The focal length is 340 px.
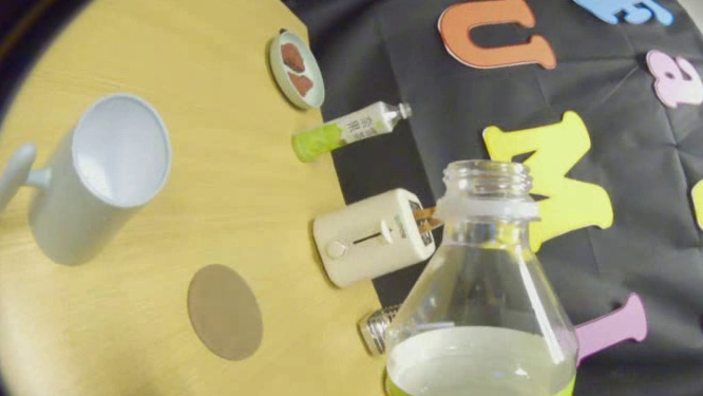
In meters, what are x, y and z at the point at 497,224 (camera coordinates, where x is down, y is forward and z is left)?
(0.008, 0.091, -0.041)

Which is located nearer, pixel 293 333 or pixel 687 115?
pixel 293 333

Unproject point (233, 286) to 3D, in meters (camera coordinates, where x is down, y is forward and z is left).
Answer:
(0.106, 0.374, 0.147)

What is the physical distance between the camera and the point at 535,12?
30.01 inches

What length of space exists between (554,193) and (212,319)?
0.782 meters

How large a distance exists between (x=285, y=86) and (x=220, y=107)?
175 millimetres

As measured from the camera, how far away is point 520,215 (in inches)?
3.51

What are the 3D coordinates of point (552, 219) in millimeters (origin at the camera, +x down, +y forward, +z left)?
(47, 723, -483)

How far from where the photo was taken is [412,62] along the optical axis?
0.815 m

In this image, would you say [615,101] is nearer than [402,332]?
No

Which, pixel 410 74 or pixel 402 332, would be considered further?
pixel 410 74

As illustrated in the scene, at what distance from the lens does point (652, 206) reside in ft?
2.142

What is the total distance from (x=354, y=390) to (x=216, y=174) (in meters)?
0.422

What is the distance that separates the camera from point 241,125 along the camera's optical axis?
1.701ft

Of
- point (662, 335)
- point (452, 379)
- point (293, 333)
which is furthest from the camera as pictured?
point (662, 335)

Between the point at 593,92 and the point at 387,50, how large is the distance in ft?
1.865

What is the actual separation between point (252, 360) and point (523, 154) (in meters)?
0.753

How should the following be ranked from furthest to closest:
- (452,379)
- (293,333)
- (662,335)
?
(662,335) → (293,333) → (452,379)

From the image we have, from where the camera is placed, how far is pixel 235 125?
50.1 centimetres

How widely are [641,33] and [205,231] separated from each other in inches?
50.04

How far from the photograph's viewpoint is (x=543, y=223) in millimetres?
727

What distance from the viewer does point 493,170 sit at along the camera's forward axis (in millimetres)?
94

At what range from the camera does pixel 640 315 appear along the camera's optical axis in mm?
619
